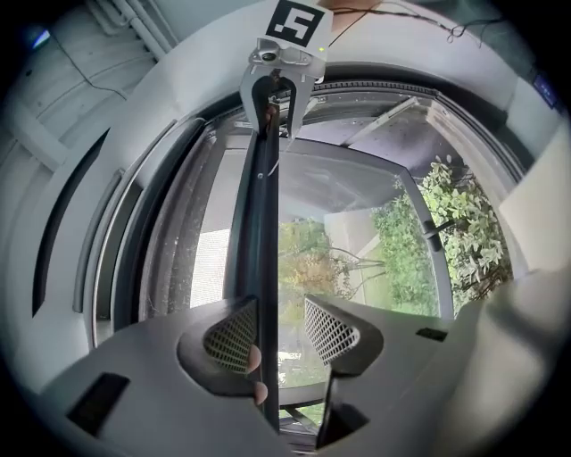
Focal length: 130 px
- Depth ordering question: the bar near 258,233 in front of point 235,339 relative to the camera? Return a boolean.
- False
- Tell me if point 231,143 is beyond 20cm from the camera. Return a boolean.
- True
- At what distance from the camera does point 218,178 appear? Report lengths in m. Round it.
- It's 0.34m away.
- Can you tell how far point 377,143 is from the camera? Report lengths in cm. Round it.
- Close to 44cm.
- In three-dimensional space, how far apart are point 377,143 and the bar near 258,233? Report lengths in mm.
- Around 628mm, point to point.
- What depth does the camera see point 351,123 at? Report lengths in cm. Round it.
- Its depth is about 36cm.
